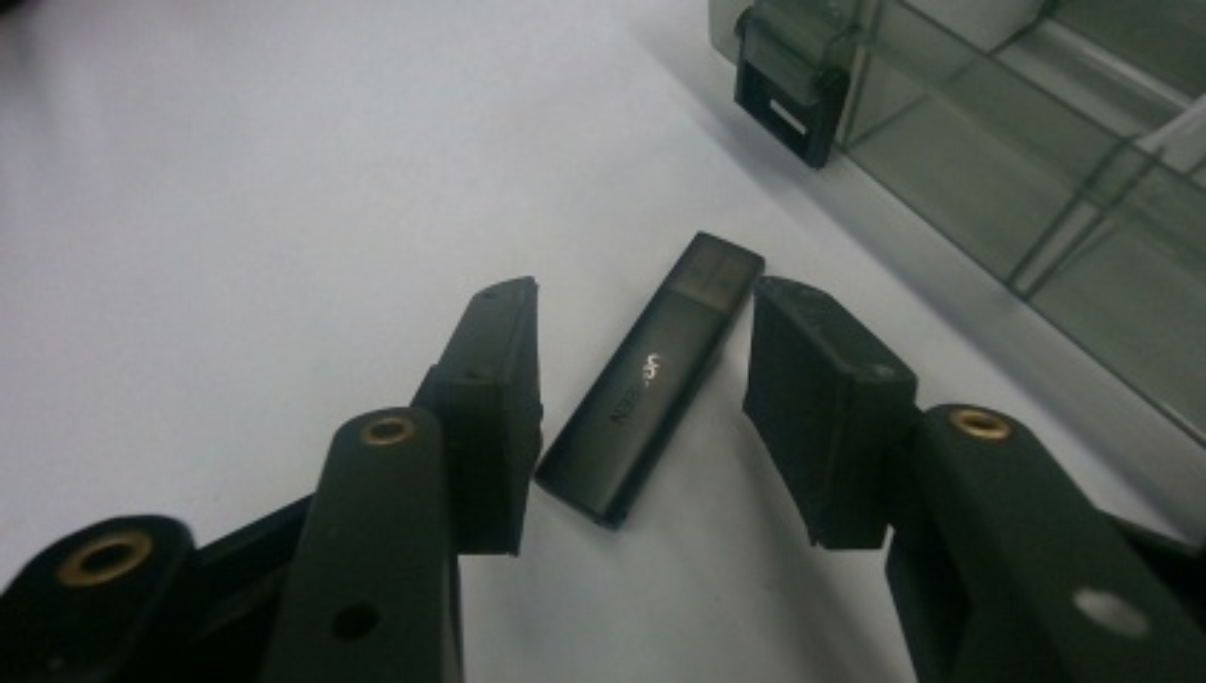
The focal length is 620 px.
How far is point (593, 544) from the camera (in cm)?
11.1
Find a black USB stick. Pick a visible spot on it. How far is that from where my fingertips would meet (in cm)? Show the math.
Where the fingertips would meet: pixel (650, 388), depth ≈ 11.2 cm
Black USB stick: pixel (604, 451), depth ≈ 11.0 cm
Forward = object depth - fingertip depth = 11.0 - 11.2 = -0.2 cm
Right of the fingertips ≈ -0.8 cm
Down from the fingertips ≈ 1.1 cm
Straight-line distance = sqrt(forward^2 + right^2 + down^2) = sqrt((-0.2)^2 + (-0.8)^2 + 1.1^2) = 1.4 cm
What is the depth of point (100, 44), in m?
0.205
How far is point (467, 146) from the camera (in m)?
0.159
